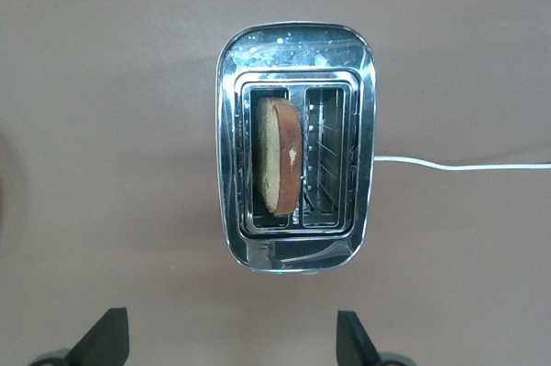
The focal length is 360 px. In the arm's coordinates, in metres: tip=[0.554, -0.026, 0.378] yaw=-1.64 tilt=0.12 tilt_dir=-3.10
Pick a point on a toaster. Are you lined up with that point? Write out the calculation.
Toaster: at (239, 151)
Going straight down, the gripper lands at: (244, 202)
Offset right in the picture ≈ -0.004 m
Offset up in the picture ≈ 0.053 m
Picture right, in the arm's axes = (cos(yaw), sin(yaw)) = (cos(-1.64), sin(-1.64)) = (-0.069, -0.998)
Picture up, in the arm's axes = (-sin(yaw), cos(yaw)) = (0.998, -0.069)
Move = offset right × picture right + offset up × picture up = -0.004 × (-0.069, -0.998) + 0.053 × (0.998, -0.069) = (0.053, 0.000) m
Goal = tip + move = (0.554, -0.026) + (0.053, 0.000) = (0.607, -0.026) m
Distance to move = √(0.053² + 0.000²) = 0.053 m
Lined up (within 0.02 m)? 0.053 ≥ 0.02, so no
